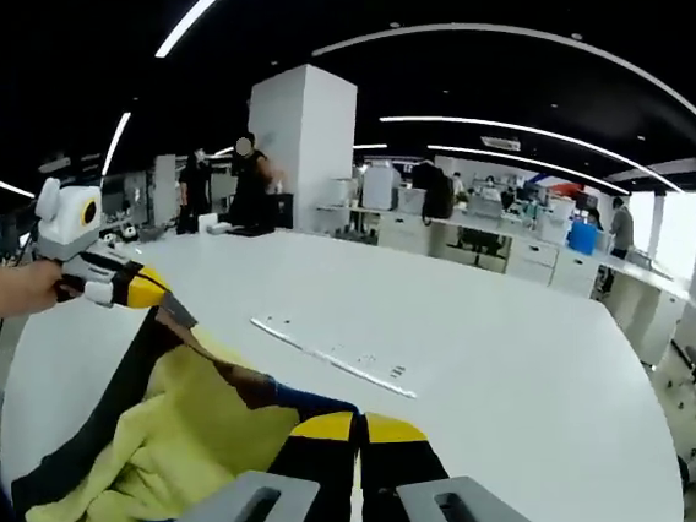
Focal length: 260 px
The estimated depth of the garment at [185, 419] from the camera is 18 cm.
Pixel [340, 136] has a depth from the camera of 299 cm.
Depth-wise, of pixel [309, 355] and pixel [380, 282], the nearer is pixel [309, 355].
